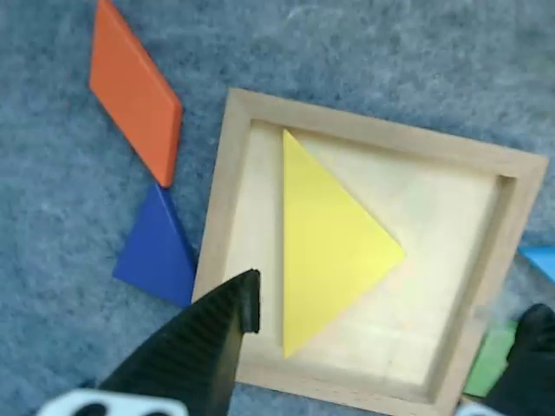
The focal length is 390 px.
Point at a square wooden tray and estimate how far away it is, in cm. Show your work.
Position in the image: (236, 185)
Opposite edges: (204, 228), (497, 292)
Size in the image = sqrt((497 - 204)**2 + (292 - 228)**2) = 300 px
Actual size ~ 12.1 cm
Distance from the camera = focal length * actual size / size in the image = 390 * 12.1 / 300 = 15.7 cm
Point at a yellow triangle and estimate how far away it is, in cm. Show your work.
Position in the image: (329, 243)
Opposite edges: (283, 243), (398, 243)
Size in the image = 398 - 283 = 115 px
Actual size ~ 4.6 cm
Distance from the camera = focal length * actual size / size in the image = 390 * 4.6 / 115 = 15.6 cm
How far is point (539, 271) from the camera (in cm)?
15.9
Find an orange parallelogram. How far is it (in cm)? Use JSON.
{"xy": [134, 99], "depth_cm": 15.1}
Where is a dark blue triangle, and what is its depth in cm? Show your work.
Position in the image: (157, 251)
Opposite edges: (132, 229), (194, 257)
Size in the image = sqrt((194 - 132)**2 + (257 - 229)**2) = 68 px
Actual size ~ 2.8 cm
Distance from the camera = focal length * actual size / size in the image = 390 * 2.8 / 68 = 16.1 cm
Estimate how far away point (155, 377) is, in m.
0.08
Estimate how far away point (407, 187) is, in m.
0.15
